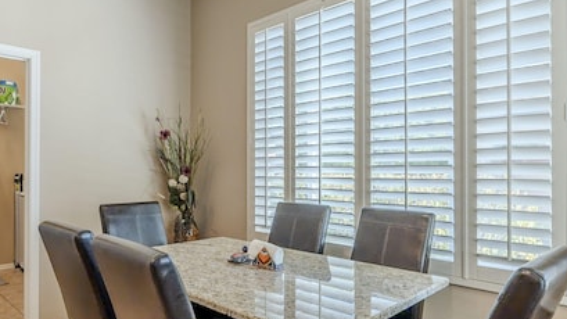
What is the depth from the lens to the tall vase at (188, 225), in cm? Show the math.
Opposite edges: (184, 212), (184, 241)
Actual size parallel to the image plane ≈ 29.0 cm
Size in pixels = 241 - 212 = 29 px
Focal length ≈ 400 px
Depth = focal length × actual size / size in pixels = 400 × 29.0 / 29 = 400.0 cm
